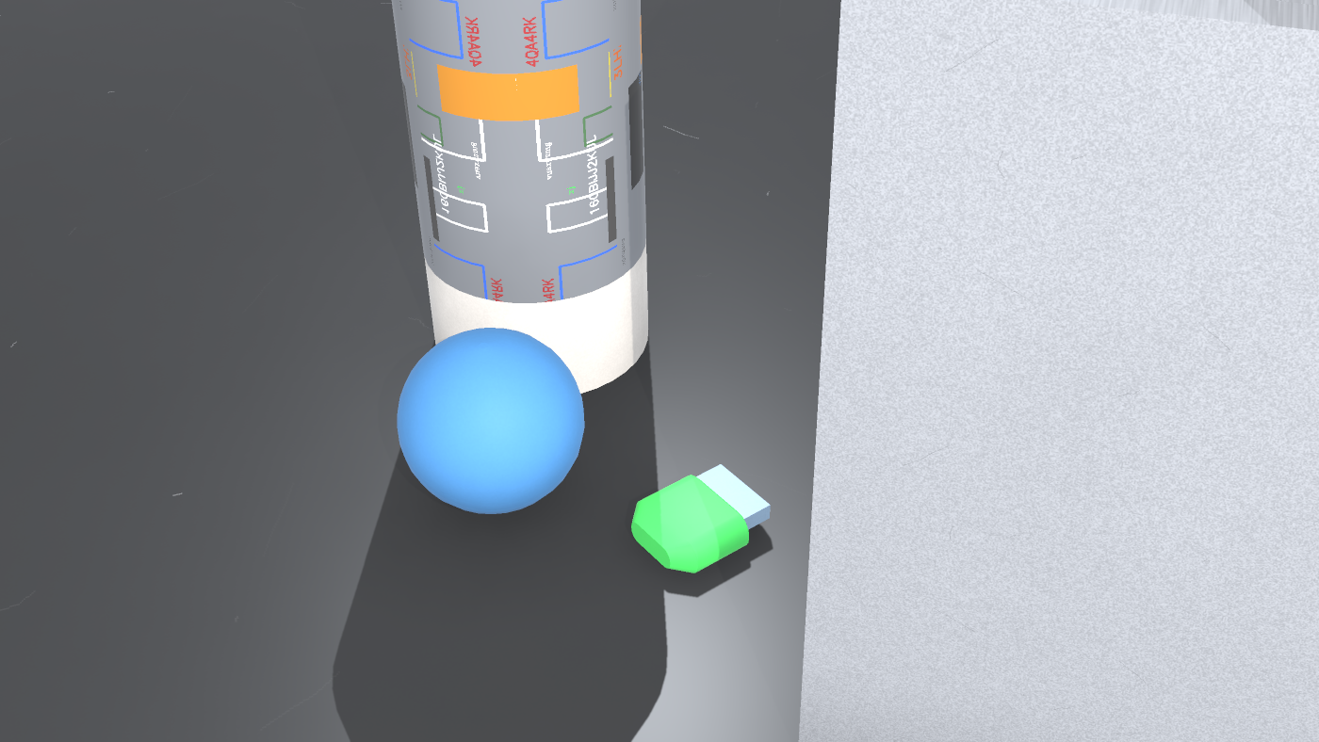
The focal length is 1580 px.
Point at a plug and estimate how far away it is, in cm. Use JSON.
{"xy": [698, 520], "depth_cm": 47.0}
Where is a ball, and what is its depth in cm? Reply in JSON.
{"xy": [490, 420], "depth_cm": 45.5}
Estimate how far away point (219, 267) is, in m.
0.604
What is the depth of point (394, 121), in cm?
69.4
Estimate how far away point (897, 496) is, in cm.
35.1
